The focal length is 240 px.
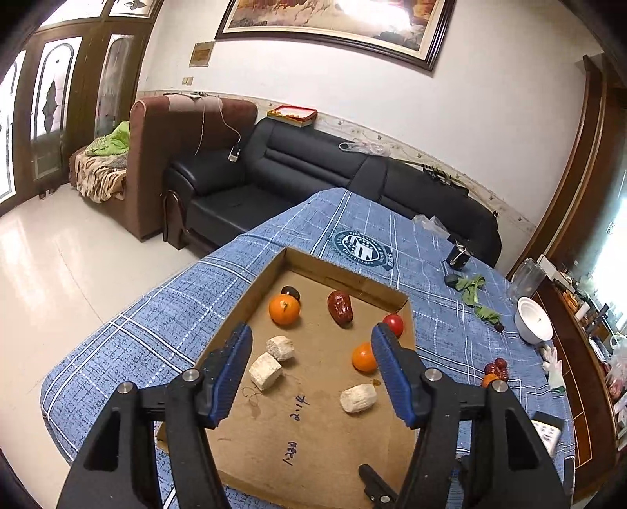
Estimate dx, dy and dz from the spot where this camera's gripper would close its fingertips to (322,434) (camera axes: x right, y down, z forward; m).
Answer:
(0.010, 0.124, 0.053)

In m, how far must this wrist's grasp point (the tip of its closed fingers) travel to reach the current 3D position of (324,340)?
0.158

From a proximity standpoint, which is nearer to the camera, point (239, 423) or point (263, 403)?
point (239, 423)

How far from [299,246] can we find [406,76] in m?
1.559

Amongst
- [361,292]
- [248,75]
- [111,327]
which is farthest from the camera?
[248,75]

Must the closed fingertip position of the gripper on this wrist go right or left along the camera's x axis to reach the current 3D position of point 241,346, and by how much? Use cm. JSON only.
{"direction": "left", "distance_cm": 3.2}

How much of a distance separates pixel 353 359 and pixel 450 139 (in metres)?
1.605

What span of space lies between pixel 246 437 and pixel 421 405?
6.77 inches

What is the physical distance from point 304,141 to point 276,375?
1.461m

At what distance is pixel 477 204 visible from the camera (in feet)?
4.059

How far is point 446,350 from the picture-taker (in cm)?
32.6

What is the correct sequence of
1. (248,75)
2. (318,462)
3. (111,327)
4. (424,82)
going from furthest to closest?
(248,75)
(424,82)
(111,327)
(318,462)

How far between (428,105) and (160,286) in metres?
1.708

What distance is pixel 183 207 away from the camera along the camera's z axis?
121.0 centimetres

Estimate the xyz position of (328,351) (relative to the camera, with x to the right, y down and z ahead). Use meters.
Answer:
(0.019, 0.101, 0.266)

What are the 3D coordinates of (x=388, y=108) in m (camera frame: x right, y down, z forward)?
(0.509, -1.034, 1.306)

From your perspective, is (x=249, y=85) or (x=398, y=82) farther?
(x=249, y=85)

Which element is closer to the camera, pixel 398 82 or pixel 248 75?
pixel 398 82

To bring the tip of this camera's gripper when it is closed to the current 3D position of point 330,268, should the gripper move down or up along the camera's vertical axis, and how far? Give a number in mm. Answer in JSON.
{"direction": "up", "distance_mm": 28}

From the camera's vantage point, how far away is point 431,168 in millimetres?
1348

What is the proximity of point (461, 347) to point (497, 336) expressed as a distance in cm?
16.2

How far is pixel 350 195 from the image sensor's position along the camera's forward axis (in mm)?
703

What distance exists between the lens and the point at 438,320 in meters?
0.371

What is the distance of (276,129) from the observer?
4.672 feet

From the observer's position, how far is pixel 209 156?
132.5 cm

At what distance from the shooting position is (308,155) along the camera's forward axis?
138.8 cm

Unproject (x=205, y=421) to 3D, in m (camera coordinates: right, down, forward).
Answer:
(-0.035, 0.051, 0.060)
